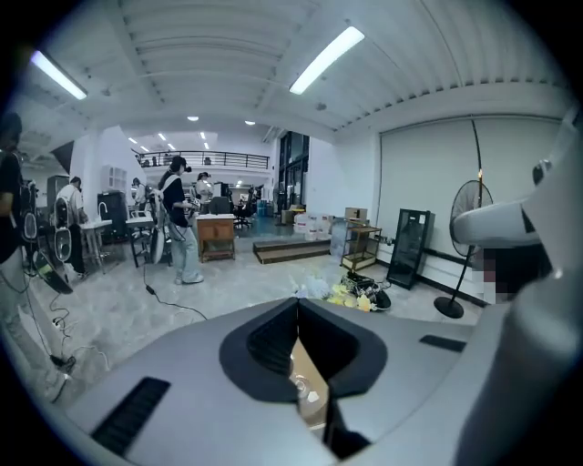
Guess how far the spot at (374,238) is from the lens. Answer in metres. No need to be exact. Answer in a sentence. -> The spot at (374,238) lies at roughly 2.4 meters from the camera.
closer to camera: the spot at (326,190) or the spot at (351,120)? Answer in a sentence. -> Checking the spot at (326,190) against the spot at (351,120), the one with less depth is the spot at (351,120).
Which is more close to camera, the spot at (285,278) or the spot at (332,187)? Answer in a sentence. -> Comparing the spot at (285,278) with the spot at (332,187), the nearer to the camera is the spot at (285,278).
